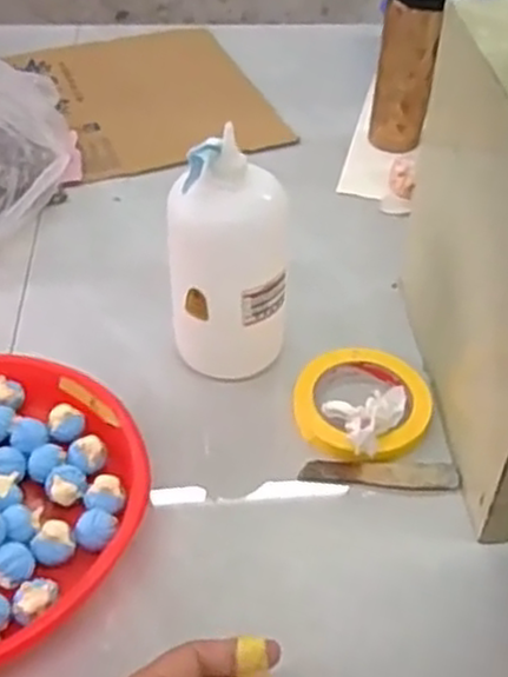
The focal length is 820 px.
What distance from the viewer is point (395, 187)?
86.0cm

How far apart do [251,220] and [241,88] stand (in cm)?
49.2

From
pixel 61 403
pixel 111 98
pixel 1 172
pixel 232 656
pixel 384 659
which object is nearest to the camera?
pixel 232 656

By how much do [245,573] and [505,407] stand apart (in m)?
0.208

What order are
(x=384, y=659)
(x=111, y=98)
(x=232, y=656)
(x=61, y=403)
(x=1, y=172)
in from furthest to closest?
1. (x=111, y=98)
2. (x=1, y=172)
3. (x=61, y=403)
4. (x=384, y=659)
5. (x=232, y=656)

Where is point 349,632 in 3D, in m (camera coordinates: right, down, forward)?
(0.062, 0.188, 0.542)

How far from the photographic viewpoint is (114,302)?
0.756 m

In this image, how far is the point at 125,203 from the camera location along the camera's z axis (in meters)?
0.864

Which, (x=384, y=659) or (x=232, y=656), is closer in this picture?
(x=232, y=656)

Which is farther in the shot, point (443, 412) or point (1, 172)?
point (1, 172)

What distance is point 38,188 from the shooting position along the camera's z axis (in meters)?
0.788

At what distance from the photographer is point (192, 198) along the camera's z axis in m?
0.589

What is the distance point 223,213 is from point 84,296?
0.221 meters

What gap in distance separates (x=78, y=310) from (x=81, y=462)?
18.1cm

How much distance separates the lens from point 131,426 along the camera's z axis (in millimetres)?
619

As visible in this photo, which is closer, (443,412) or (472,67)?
(472,67)

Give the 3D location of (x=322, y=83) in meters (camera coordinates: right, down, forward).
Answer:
(0.094, -0.353, 1.109)

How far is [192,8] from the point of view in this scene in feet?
6.995

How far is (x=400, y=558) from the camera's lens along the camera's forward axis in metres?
0.580

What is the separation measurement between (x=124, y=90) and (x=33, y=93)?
242mm

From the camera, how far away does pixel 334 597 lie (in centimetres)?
56.1

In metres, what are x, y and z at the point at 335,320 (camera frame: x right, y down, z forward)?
(0.074, -0.017, 0.749)

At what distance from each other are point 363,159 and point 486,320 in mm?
428
